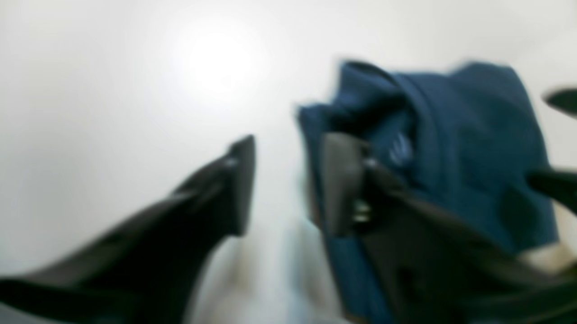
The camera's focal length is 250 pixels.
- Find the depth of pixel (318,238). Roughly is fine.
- 8 inches.
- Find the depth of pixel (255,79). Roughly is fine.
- 8 inches.
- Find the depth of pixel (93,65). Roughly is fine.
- 7 inches.
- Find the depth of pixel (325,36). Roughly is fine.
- 9 inches.
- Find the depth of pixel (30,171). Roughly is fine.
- 6 inches.
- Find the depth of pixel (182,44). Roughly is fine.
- 8 inches.
